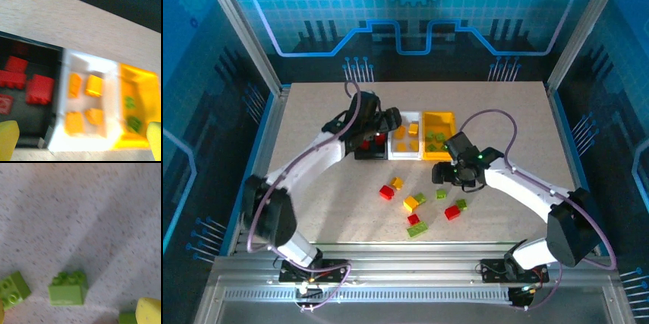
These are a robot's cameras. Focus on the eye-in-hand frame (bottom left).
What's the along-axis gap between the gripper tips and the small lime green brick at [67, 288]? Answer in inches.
about 2.1in
